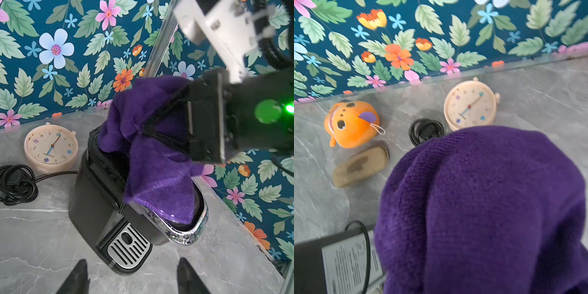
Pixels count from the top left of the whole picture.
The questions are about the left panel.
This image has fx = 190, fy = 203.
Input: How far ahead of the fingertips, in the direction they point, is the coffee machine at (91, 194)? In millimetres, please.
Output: 189 millimetres
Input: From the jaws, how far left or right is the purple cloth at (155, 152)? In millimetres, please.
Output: right 19 millimetres
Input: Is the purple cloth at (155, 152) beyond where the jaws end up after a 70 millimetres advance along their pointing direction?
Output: yes
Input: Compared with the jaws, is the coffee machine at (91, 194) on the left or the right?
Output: left
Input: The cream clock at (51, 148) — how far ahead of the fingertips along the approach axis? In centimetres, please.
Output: 37.3 centimetres
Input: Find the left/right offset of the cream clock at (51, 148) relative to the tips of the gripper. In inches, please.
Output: left 8.3 inches
